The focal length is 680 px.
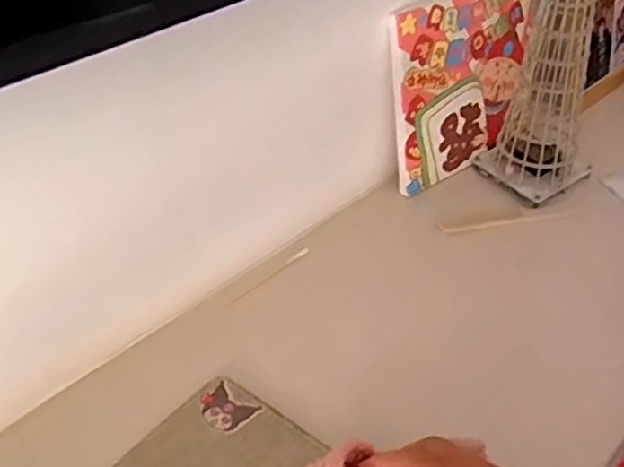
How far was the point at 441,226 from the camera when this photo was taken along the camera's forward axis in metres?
0.707

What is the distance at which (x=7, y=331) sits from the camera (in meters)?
0.659

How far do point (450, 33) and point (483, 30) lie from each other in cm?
5.1

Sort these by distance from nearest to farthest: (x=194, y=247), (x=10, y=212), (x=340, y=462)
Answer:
1. (x=340, y=462)
2. (x=10, y=212)
3. (x=194, y=247)

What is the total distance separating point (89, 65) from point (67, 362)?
28.6 centimetres

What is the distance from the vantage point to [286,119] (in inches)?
28.54

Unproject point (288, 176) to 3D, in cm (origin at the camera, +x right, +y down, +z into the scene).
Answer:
(-2.4, -6.3, 73.9)

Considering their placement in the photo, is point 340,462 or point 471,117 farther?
point 471,117

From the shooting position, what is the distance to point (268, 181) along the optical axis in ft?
2.426

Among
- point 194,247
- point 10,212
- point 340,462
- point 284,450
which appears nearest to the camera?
point 340,462

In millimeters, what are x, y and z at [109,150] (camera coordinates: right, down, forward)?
(-200, -84, 696)

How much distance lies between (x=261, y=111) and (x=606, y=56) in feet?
1.578

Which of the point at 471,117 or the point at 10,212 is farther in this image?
the point at 471,117

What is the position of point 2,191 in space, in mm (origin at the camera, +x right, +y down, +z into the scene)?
(-286, -40, 662)

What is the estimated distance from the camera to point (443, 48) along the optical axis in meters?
0.679

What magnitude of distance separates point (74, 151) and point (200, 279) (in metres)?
0.179

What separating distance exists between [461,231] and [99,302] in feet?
1.223

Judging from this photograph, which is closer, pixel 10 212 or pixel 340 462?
pixel 340 462

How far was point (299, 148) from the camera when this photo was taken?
73.2 centimetres

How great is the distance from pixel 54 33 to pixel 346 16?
1.310ft

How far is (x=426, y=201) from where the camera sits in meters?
0.729

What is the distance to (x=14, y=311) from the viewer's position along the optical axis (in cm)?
66.4

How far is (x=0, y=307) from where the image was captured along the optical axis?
65.9 cm
